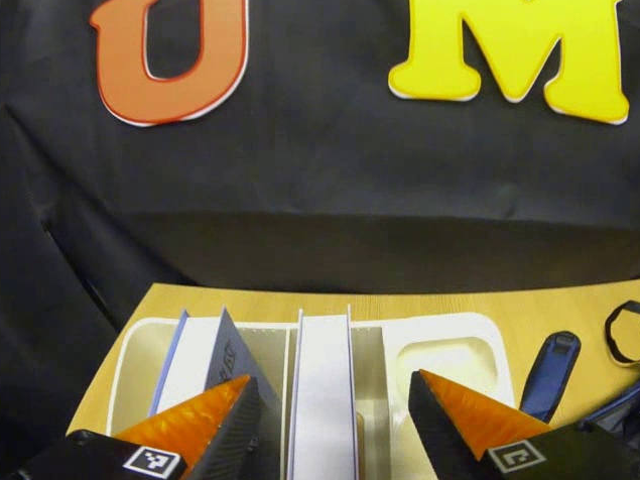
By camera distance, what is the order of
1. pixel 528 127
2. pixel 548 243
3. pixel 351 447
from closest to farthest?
pixel 351 447, pixel 528 127, pixel 548 243

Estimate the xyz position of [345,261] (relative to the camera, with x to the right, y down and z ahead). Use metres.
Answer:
(0.036, 0.035, 0.454)

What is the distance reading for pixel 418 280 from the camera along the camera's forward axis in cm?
46.4

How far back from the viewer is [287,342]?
9.28 inches

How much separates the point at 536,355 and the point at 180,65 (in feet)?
2.180

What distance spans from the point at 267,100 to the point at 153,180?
0.220m

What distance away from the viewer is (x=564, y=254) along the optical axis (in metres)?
0.391

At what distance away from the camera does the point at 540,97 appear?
265mm

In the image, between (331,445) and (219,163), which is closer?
(331,445)

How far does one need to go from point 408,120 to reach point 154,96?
13.19 inches

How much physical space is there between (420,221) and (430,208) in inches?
0.96

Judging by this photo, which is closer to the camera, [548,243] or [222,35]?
[222,35]

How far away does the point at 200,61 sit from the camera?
1.057 feet

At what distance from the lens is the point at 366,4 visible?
255mm

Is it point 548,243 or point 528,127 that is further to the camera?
point 548,243

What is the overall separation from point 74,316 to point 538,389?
894 millimetres

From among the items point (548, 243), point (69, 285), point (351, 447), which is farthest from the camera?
point (69, 285)

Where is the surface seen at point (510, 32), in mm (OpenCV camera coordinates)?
(201, -258, 228)

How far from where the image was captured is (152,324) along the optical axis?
25.0 cm

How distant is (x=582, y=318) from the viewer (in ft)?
1.264

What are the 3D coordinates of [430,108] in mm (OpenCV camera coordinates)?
(121, -167, 312)

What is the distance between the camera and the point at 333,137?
0.358m

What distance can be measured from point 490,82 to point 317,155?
0.228 m
